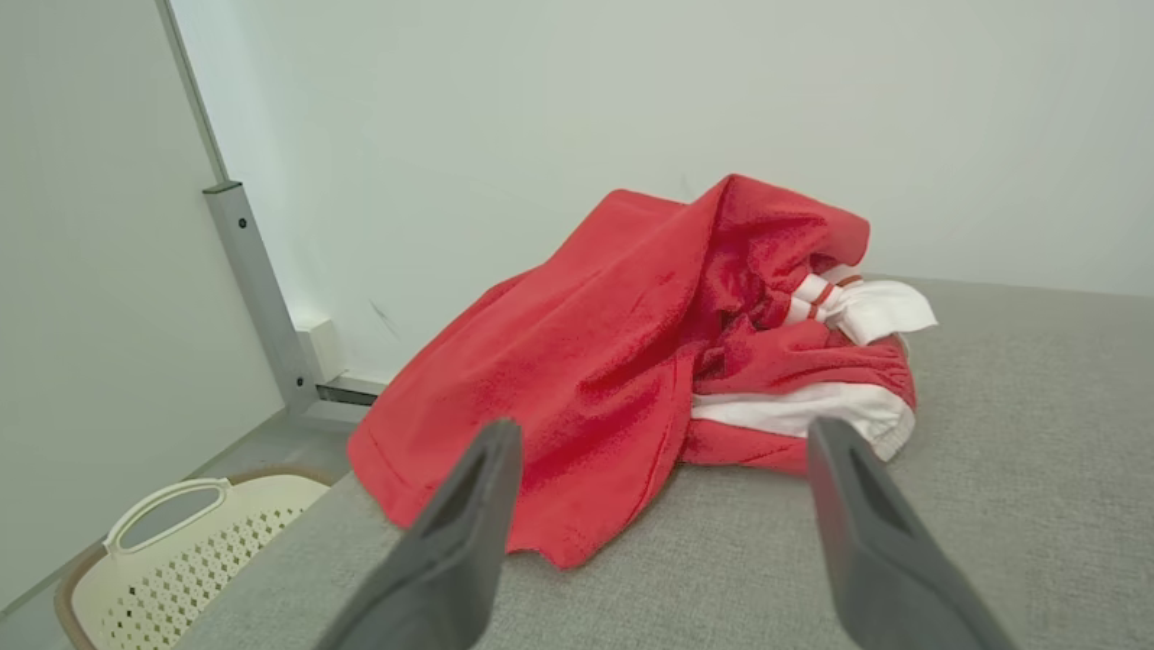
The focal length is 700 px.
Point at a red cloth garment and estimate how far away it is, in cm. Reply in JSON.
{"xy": [658, 327], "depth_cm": 31.5}
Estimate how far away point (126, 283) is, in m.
0.732
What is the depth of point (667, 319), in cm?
31.6
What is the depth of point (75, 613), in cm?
59.6
